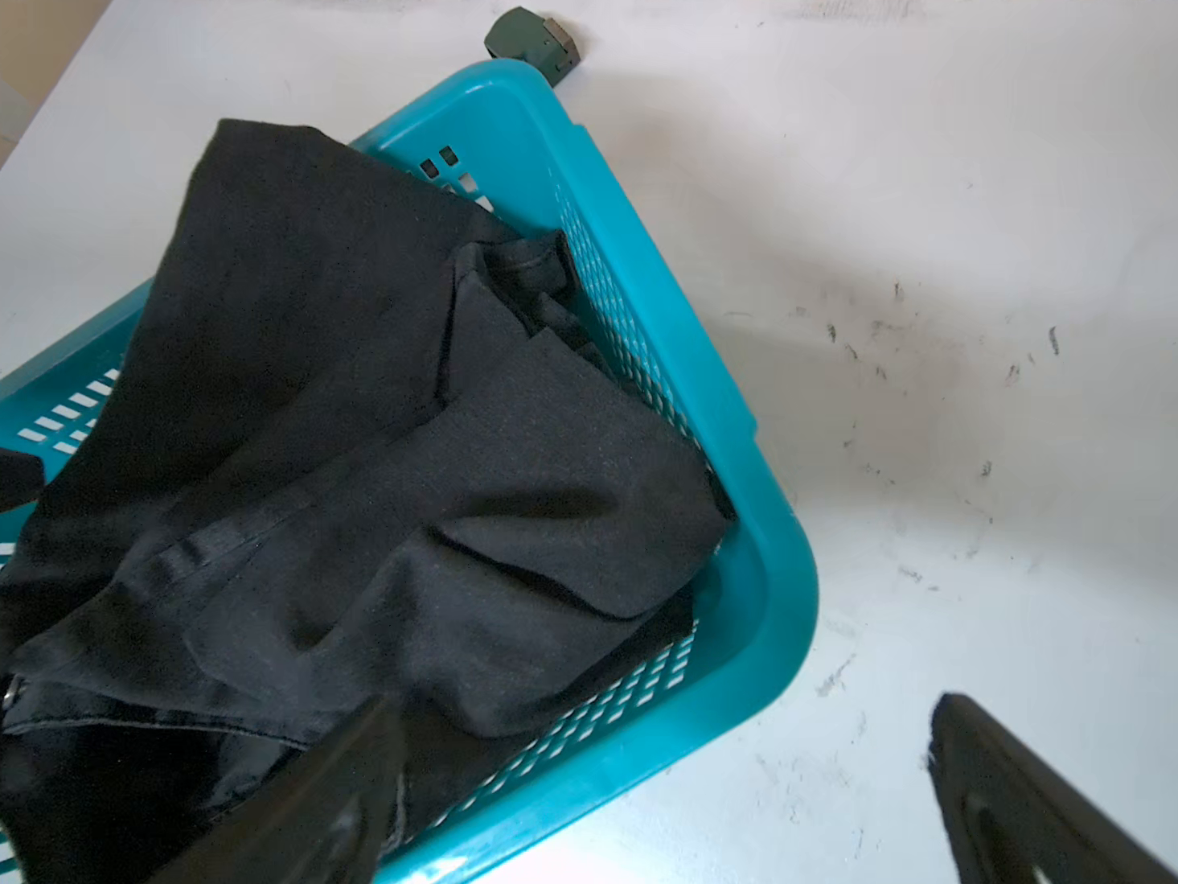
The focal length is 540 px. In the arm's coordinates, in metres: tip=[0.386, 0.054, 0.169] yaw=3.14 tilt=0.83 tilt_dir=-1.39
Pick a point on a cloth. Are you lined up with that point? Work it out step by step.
Cloth: at (368, 495)
Going straight down, the gripper lands at: (692, 694)
Offset right in the image: about -0.129 m
Offset up in the image: about 0.063 m
Image right, in the arm's axes = (cos(yaw), sin(yaw)) = (cos(3.14), sin(3.14)) = (-1.000, 0.002)
Image up, in the arm's axes = (-sin(yaw), cos(yaw)) = (-0.002, -1.000)
Move = offset right * image right + offset up * image up = -0.129 * (-1.000, 0.002) + 0.063 * (-0.002, -1.000) = (0.129, -0.063) m
Target = tip + move = (0.386, 0.054) + (0.129, -0.063) = (0.515, -0.009) m
Distance to move = sqrt(0.129^2 + (-0.063)^2) = 0.144 m
Lined up (within 0.02 m)? 0.144 >= 0.02, so no
